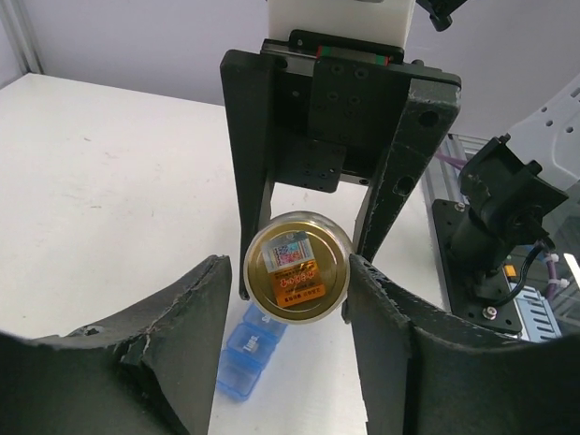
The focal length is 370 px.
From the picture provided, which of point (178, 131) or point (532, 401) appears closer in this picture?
point (532, 401)

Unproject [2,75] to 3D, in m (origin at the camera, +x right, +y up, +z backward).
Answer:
(-0.501, 0.248, -0.629)

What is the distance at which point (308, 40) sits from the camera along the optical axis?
157mm

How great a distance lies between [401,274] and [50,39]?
710 millimetres

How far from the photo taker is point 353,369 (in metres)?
0.331

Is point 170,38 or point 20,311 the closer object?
point 20,311

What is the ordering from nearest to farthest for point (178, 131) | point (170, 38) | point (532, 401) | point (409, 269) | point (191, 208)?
point (532, 401) < point (409, 269) < point (191, 208) < point (178, 131) < point (170, 38)

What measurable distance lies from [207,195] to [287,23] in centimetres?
34.1

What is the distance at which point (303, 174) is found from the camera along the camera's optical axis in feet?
0.720

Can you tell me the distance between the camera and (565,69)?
0.580 m

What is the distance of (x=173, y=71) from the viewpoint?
2.158ft

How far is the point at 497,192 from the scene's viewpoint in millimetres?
347

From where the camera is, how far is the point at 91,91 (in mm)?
630

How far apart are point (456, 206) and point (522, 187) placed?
0.596 feet

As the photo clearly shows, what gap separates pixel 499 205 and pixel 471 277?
0.354 feet

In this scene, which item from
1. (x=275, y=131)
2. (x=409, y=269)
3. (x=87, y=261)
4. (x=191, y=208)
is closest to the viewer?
(x=275, y=131)

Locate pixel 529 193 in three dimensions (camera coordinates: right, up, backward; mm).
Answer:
(216, 22, -330)

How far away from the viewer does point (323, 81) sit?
15.9cm

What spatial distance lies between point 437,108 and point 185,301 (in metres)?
0.116

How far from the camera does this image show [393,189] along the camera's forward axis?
0.169 meters

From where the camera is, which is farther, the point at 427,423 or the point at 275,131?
the point at 275,131

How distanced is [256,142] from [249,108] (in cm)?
1.6

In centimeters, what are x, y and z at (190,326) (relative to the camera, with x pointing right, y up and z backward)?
(-2.4, -2.6, -8.9)
